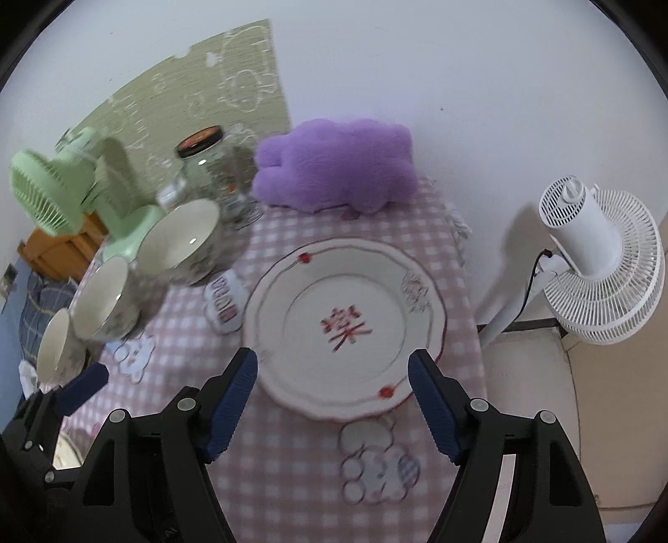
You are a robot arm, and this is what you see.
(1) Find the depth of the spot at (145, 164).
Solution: Approximately 14 inches
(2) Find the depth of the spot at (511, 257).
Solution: Approximately 21 inches
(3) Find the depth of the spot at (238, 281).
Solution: Approximately 12 inches
